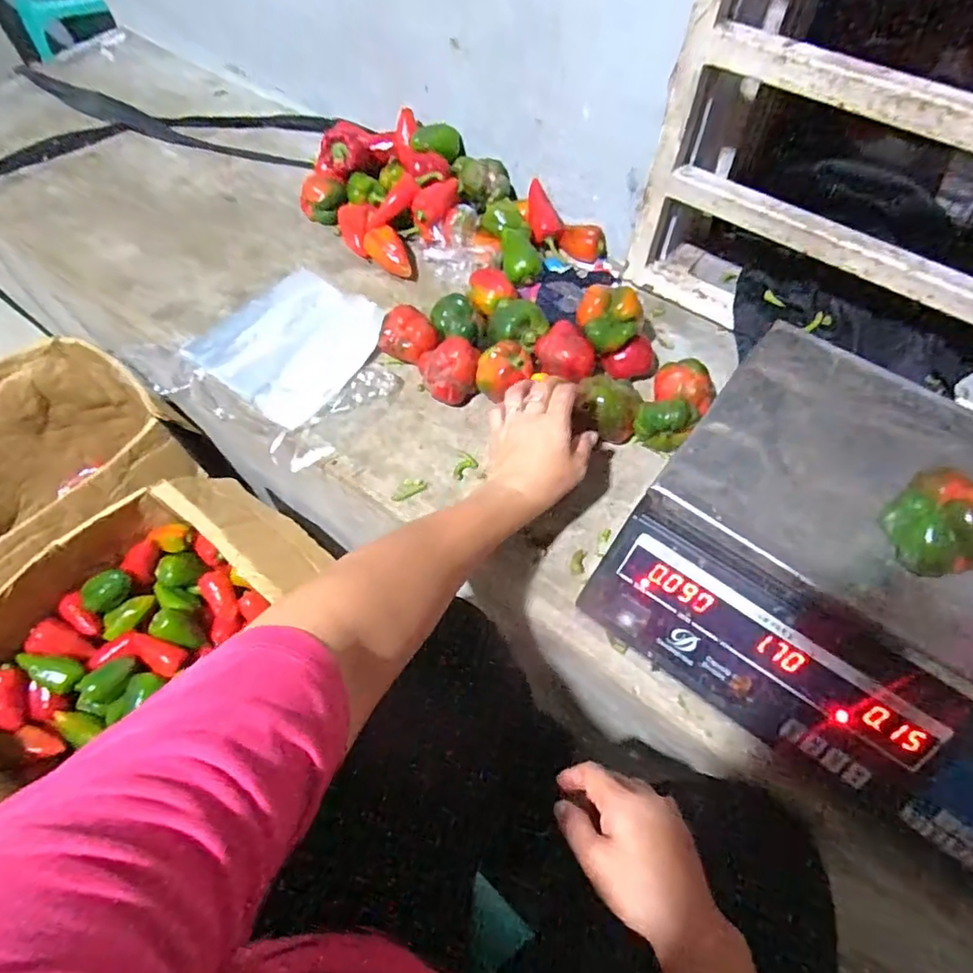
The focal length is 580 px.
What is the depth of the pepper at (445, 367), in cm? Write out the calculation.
Edge pixels: (451, 336), (452, 406)
Real size: about 7.4 cm
Size in the image = sqrt((452 - 451)^2 + (406 - 336)^2) = 70 px
Distance from the camera = focal length * real size / size in the image = 580 * 7.4 / 70 = 61.3 cm
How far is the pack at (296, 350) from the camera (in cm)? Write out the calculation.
Edge pixels: (363, 295), (257, 411)
Real size: about 18.0 cm
Size in the image = sqrt((363 - 257)^2 + (411 - 295)^2) = 157 px
Distance from the camera = focal length * real size / size in the image = 580 * 18.0 / 157 = 66.5 cm
